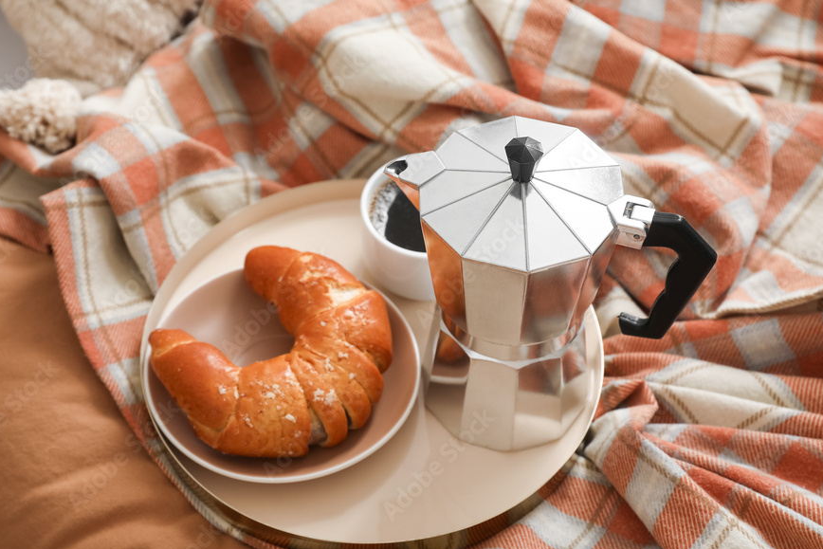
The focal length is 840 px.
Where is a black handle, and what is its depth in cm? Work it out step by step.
Pixel: (676, 275)
Endpoints: (650, 338), (689, 223)
Size in the image = sqrt((689 - 650)^2 + (338 - 223)^2) = 121 px
Actual size ≈ 6.2 cm
Distance = focal length * actual size / size in the image = 840 * 6.2 / 121 = 43.0 cm
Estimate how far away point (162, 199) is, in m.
0.634
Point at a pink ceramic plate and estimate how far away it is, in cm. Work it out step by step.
Pixel: (263, 341)
Endpoints: (145, 343), (401, 423)
Size in the image = sqrt((401 - 145)^2 + (423 - 343)^2) = 268 px
Actual size ≈ 17.1 cm
Distance = focal length * actual size / size in the image = 840 * 17.1 / 268 = 53.6 cm
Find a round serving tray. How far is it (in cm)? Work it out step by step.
Pixel: (410, 465)
Endpoints: (209, 233), (470, 540)
Size in the image = sqrt((470 - 209)^2 + (540 - 233)^2) = 403 px
Actual size ≈ 24.3 cm
Distance = focal length * actual size / size in the image = 840 * 24.3 / 403 = 50.7 cm
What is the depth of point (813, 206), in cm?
62.1
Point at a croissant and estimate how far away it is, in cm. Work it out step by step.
Pixel: (290, 377)
Endpoints: (190, 421), (383, 301)
Size in the image = sqrt((383 - 190)^2 + (421 - 301)^2) = 227 px
Actual size ≈ 13.5 cm
Distance = focal length * actual size / size in the image = 840 * 13.5 / 227 = 50.0 cm
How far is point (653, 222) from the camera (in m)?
0.414
